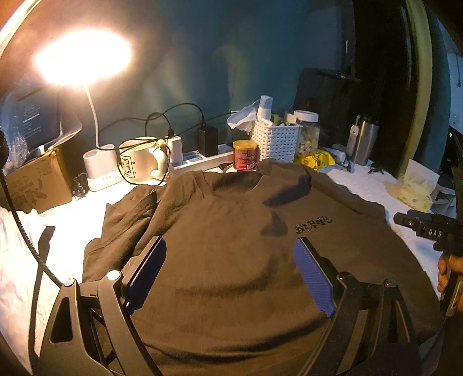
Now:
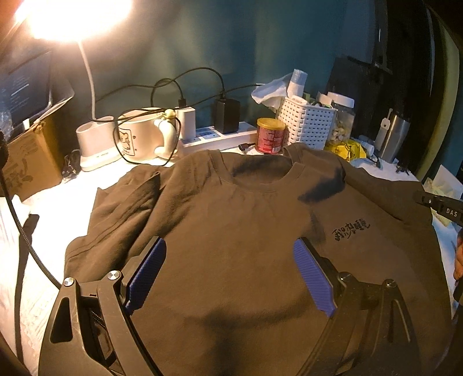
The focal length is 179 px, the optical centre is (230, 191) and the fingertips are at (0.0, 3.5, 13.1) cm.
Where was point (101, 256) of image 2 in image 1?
[114, 250]
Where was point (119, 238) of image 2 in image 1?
[128, 237]
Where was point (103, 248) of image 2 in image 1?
[115, 244]
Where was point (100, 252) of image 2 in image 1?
[113, 248]
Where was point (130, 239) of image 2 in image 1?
[136, 237]
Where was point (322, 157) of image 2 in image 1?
[288, 169]
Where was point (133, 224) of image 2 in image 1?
[138, 227]
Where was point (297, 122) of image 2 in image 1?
[265, 141]
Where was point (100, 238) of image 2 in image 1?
[113, 238]
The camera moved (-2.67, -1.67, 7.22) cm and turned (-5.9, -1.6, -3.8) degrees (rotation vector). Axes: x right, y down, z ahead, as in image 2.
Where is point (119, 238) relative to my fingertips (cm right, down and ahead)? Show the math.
In image 1: (128, 237)
Lens distortion: large, but it mostly cancels out here
Corrected for the turn = (128, 237) rotated by (5.9, 1.6, 3.8) degrees = (134, 211)
Disparity in y = 211 - 238 = -27 px
Pixels from centre = 211 - 191 = 20 px
Depth = (focal length * move down - pixels from centre * move ahead) / disparity = (179 * (-1.67) - 20 * 7.22) / (-27) = (-298.93 - 144.4) / (-27) = -443.33 / (-27) = 16.4 cm
Right of the camera ≈ -12.3 cm
Down from the camera ≈ 5.2 cm
From the fingertips = (right, down, depth) - fingertips = (-12.3, 5.2, 16.4) - (0.0, 3.5, 13.1) = (-12.3, 1.7, 3.3) cm
Is that point where the fingertips would close? no
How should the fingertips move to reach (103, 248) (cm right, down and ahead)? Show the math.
In image 1: (115, 244)
Lens distortion: too large to triangulate
Estimated depth ≈ 14.5 cm
Right of the camera ≈ -13.4 cm
Down from the camera ≈ 6.0 cm
From the fingertips = (right, down, depth) - fingertips = (-13.4, 6.0, 14.5) - (0.0, 3.5, 13.1) = (-13.4, 2.5, 1.4) cm
Is that point where the fingertips would close? no
